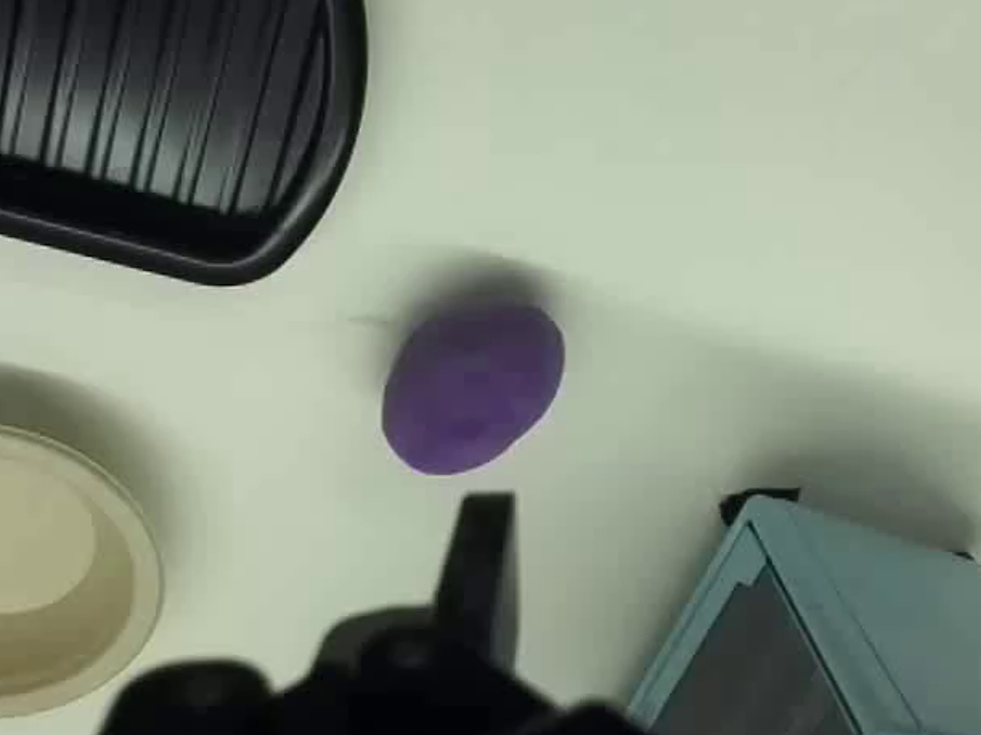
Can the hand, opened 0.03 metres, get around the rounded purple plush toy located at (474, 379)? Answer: No.
